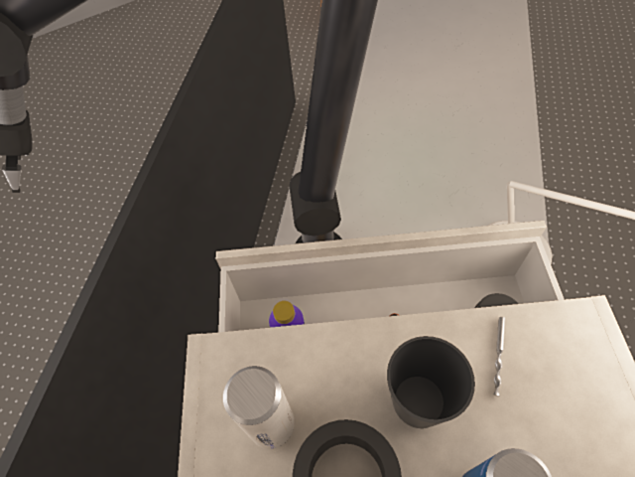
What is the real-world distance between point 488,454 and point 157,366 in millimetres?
805

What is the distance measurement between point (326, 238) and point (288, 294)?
0.178 meters

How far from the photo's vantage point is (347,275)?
75.0 cm

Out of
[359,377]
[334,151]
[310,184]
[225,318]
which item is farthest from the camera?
[310,184]

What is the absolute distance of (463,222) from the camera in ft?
3.490

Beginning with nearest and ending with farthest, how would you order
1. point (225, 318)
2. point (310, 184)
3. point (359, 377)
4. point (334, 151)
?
point (359, 377) → point (225, 318) → point (334, 151) → point (310, 184)

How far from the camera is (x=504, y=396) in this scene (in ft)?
1.796

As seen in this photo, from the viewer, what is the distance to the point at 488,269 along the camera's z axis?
770 mm

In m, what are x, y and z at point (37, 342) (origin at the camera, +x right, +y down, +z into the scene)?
(-0.954, 0.353, 1.626)

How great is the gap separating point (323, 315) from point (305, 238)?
8.09 inches

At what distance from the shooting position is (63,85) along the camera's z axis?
7.696 feet

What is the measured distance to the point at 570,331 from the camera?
1.914 feet

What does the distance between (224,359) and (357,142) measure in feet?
2.509

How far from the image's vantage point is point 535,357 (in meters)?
0.569

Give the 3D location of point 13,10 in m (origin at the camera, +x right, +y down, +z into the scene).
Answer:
(-0.321, -0.240, 0.504)

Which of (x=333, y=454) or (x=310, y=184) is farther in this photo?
(x=310, y=184)

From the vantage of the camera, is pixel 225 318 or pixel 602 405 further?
pixel 225 318

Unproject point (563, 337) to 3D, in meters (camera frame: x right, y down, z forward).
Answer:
(0.298, 0.120, 0.580)

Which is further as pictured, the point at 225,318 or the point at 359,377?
the point at 225,318

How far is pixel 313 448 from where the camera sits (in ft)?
1.589

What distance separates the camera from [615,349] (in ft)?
1.864

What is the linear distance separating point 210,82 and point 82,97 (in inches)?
55.47

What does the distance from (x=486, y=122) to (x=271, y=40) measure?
85.6cm
